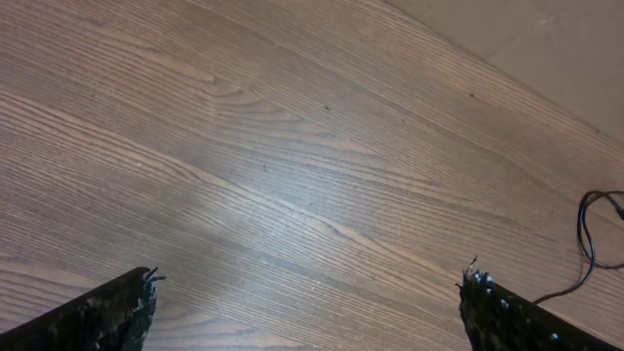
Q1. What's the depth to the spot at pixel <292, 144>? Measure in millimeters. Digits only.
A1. 444

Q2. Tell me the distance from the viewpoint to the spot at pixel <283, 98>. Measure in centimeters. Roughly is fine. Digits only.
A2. 45

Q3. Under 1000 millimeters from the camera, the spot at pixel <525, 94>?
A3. yes

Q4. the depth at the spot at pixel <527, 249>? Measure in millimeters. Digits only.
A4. 544

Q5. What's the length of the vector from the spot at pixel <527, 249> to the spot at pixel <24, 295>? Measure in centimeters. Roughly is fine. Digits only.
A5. 71

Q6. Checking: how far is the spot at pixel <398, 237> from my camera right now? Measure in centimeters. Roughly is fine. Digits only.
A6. 47

